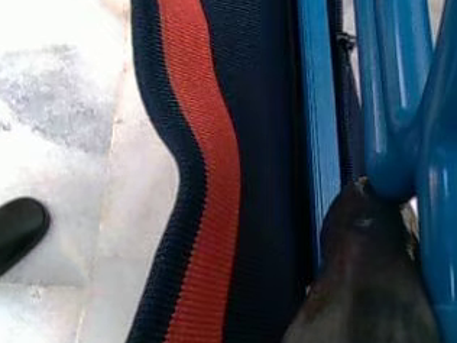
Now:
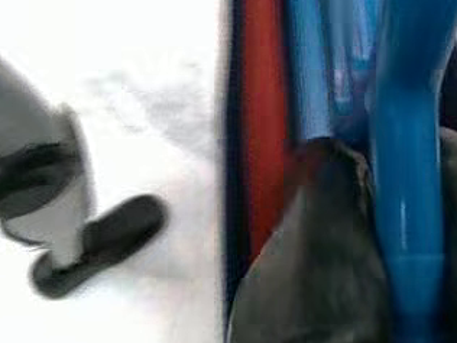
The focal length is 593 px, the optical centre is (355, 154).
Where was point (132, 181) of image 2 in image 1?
[0, 185]
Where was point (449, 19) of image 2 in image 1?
on the gripper
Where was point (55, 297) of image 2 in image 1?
out of view
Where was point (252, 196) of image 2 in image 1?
on the gripper
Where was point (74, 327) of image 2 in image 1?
out of view
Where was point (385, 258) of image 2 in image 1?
on the gripper
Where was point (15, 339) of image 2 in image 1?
out of view
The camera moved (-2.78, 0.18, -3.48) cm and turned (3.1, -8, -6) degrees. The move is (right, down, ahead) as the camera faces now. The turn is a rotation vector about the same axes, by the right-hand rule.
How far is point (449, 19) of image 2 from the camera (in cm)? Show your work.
Same point in image 1: it moves with the camera, so can't triangulate
Depth by eye ≈ 6.1 cm
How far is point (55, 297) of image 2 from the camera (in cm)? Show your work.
Same point in image 1: out of view, so can't triangulate
Depth by eye ≈ 76.2 cm
